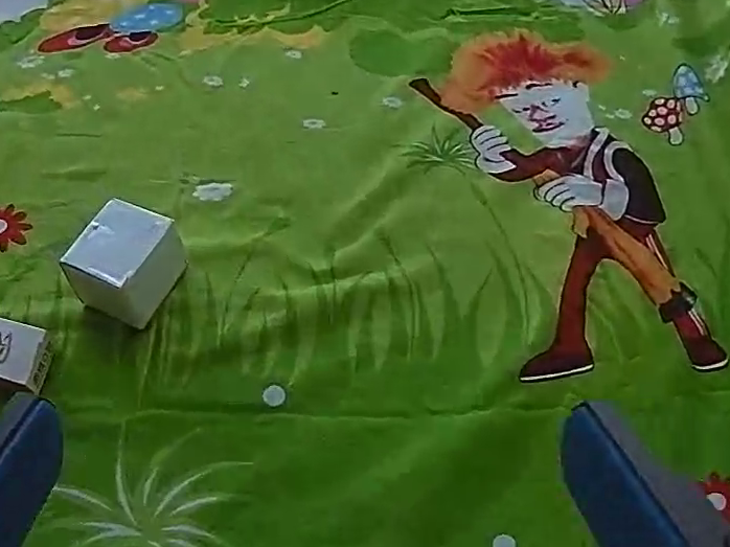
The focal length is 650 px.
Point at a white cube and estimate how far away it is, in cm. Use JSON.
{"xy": [120, 275], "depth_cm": 27.9}
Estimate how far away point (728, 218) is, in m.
0.317
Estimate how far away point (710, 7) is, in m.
0.378
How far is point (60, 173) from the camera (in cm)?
37.0
